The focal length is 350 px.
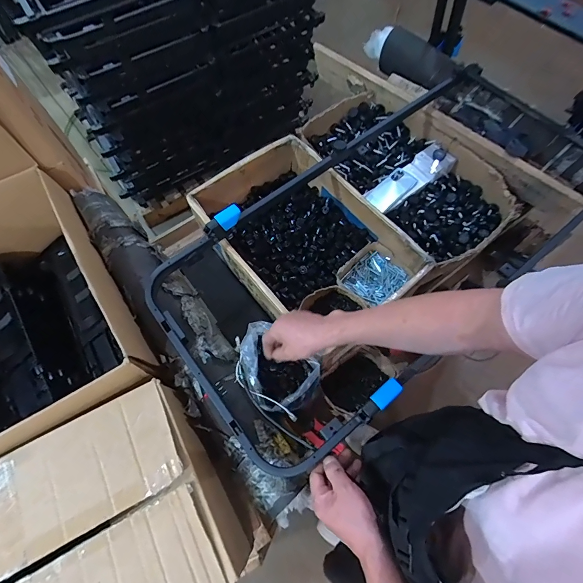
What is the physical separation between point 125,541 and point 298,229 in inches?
28.77

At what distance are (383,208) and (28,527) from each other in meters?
1.052

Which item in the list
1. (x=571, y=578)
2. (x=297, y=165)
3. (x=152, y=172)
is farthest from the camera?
(x=152, y=172)

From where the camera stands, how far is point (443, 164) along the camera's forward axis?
3.101ft

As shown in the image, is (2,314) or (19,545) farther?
(2,314)

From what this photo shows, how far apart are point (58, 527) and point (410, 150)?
119.1cm

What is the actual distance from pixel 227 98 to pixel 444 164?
102.9cm

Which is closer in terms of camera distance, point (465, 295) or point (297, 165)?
point (465, 295)

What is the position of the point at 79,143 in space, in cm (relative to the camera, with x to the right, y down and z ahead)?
(-130.0, -90.4, 212.4)

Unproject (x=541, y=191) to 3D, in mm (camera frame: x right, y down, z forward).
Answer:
(629, -252, 872)

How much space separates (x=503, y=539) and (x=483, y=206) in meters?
0.844

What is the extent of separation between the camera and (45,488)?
1.794ft

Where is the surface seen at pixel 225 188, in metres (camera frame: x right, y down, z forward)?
(-0.174, -0.273, 0.918)

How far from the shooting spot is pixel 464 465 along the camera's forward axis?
352 millimetres

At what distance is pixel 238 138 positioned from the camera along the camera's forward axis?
1693 mm

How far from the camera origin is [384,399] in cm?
57.6

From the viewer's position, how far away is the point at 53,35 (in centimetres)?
107.0

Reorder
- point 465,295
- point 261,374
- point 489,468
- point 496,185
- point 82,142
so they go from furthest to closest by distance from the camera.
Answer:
point 82,142, point 496,185, point 261,374, point 465,295, point 489,468

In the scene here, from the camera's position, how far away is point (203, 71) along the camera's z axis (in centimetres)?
141.0

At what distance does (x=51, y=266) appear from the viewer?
0.896 meters

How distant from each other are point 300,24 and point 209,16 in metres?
0.624

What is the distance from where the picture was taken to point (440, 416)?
0.651m
